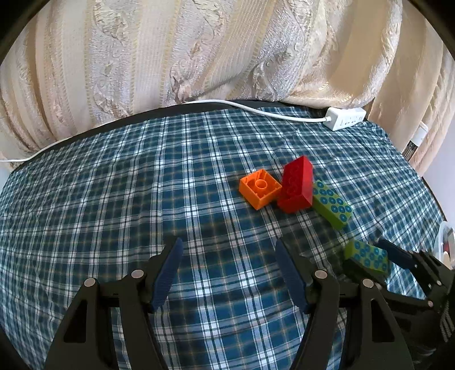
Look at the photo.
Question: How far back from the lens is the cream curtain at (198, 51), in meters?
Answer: 0.234 meters

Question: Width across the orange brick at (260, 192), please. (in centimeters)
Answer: 3.7 centimeters

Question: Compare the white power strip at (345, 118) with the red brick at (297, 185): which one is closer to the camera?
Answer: The red brick

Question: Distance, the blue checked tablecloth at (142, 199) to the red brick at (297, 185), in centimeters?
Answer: 16.9 centimeters

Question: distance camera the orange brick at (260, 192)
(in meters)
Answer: 0.174 meters

